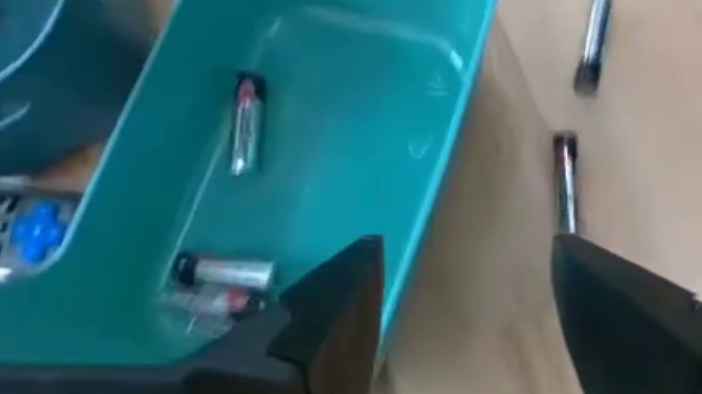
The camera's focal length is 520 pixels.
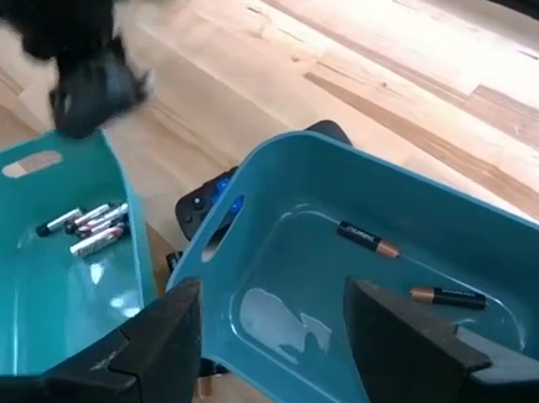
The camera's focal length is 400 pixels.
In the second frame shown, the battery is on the right.
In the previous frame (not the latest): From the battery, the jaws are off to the right as seen in the photo.
